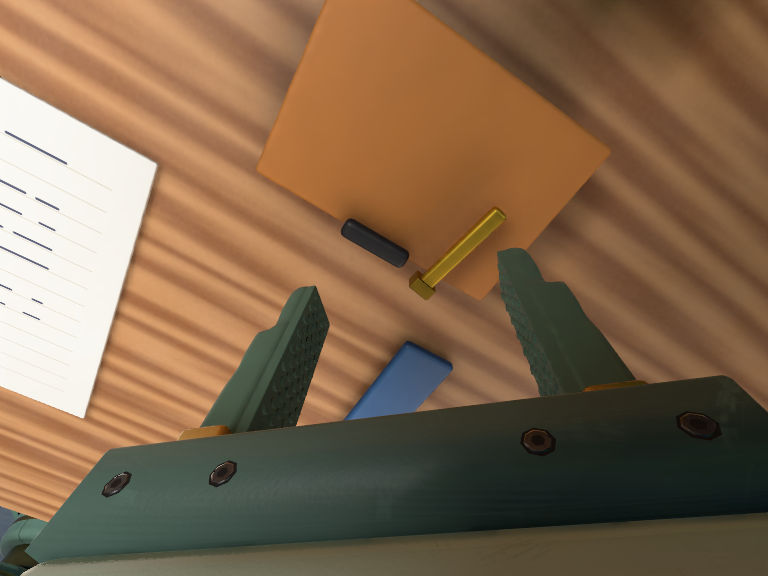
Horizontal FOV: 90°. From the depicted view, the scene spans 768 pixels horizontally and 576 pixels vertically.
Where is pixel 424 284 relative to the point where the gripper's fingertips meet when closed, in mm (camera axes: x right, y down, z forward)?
(10, -3, 30)

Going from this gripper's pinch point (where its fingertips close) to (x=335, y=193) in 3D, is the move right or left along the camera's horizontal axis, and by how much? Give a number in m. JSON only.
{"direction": "left", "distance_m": 0.032}

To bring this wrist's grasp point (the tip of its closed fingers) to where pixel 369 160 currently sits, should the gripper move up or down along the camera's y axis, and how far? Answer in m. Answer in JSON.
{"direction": "up", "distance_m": 0.058}

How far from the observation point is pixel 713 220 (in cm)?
21.7

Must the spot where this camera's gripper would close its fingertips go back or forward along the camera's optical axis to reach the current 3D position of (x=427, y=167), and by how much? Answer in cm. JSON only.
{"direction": "forward", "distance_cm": 1.9}

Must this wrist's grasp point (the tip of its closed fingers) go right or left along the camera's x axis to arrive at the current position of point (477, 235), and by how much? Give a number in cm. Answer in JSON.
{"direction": "right", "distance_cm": 3.2}

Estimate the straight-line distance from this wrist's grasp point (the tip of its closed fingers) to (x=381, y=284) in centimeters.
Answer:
9.5

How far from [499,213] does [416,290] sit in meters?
0.051

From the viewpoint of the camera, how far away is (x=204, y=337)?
0.274 m

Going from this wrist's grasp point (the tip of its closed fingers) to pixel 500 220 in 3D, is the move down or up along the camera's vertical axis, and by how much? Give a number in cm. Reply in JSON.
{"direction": "up", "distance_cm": 3.0}

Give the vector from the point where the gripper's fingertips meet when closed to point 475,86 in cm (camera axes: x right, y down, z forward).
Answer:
(2.8, -8.2, 0.3)

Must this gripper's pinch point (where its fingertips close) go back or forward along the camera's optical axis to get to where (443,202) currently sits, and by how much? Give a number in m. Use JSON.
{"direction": "forward", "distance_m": 0.027}

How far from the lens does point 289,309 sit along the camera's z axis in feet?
0.455

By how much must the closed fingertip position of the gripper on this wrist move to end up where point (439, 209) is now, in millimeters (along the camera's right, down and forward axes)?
(17, -38, 29)

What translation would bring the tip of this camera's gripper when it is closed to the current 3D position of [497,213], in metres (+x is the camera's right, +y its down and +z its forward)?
(0.040, -0.033, 0.013)

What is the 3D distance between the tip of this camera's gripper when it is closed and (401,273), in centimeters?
9.0

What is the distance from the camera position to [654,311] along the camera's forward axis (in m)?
0.246

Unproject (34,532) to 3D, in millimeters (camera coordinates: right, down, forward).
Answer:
(-550, 385, 601)
